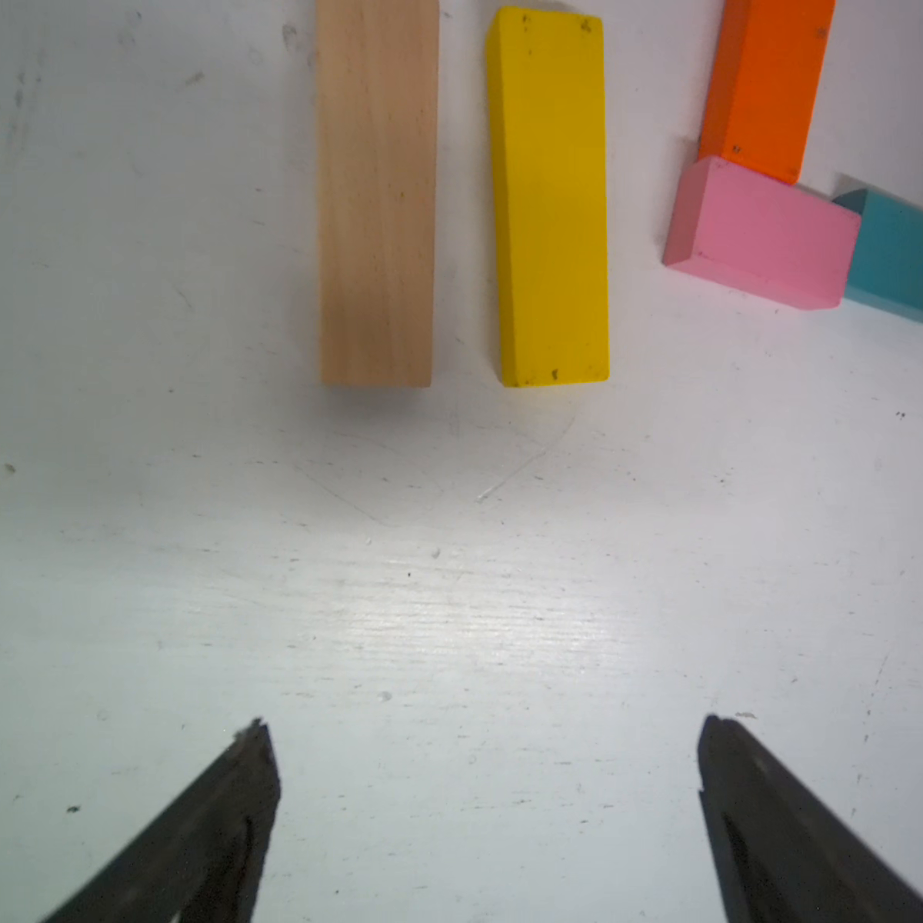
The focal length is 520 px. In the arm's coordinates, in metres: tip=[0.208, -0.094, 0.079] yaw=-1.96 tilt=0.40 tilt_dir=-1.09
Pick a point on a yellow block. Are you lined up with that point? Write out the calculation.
Yellow block: pixel (543, 49)
Where the gripper would land: (441, 590)
Gap right in the image ≈ 0.028 m
Gap up in the image ≈ 0.141 m
Image right, in the arm's axes = (cos(yaw), sin(yaw)) = (cos(-1.96), sin(-1.96)) = (-0.379, -0.925)
Image up, in the arm's axes = (-sin(yaw), cos(yaw)) = (0.925, -0.379)
Move = gap right * image right + gap up * image up = 0.028 * (-0.379, -0.925) + 0.141 * (0.925, -0.379) = (0.120, -0.079) m
Target = tip + move = (0.208, -0.094) + (0.120, -0.079) = (0.328, -0.173) m
Distance to move = sqrt(0.120^2 + (-0.079)^2) = 0.144 m
Lined up (within 0.02 m)? 0.144 >= 0.02, so no
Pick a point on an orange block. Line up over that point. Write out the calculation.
Orange block: pixel (774, 33)
Where the gripper would land: (441, 590)
Gap right in the image ≈ 0.097 m
Gap up in the image ≈ 0.152 m
Image right, in the arm's axes = (cos(yaw), sin(yaw)) = (cos(-1.96), sin(-1.96)) = (-0.379, -0.925)
Image up, in the arm's axes = (-sin(yaw), cos(yaw)) = (0.925, -0.379)
Move = gap right * image right + gap up * image up = 0.097 * (-0.379, -0.925) + 0.152 * (0.925, -0.379) = (0.104, -0.147) m
Target = tip + move = (0.208, -0.094) + (0.104, -0.147) = (0.312, -0.241) m
Distance to move = sqrt(0.104^2 + (-0.147)^2) = 0.180 m
Lined up to begin with (within 0.02 m)? 0.180 >= 0.02, so no
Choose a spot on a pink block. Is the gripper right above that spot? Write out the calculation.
Pink block: pixel (764, 238)
Where the gripper would land: (441, 590)
Gap right in the image ≈ 0.095 m
Gap up in the image ≈ 0.100 m
Image right, in the arm's axes = (cos(yaw), sin(yaw)) = (cos(-1.96), sin(-1.96)) = (-0.379, -0.925)
Image up, in the arm's axes = (-sin(yaw), cos(yaw)) = (0.925, -0.379)
Move = gap right * image right + gap up * image up = 0.095 * (-0.379, -0.925) + 0.100 * (0.925, -0.379) = (0.056, -0.126) m
Target = tip + move = (0.208, -0.094) + (0.056, -0.126) = (0.264, -0.220) m
Distance to move = sqrt(0.056^2 + (-0.126)^2) = 0.138 m
Lined up (within 0.02 m)? 0.138 >= 0.02, so no
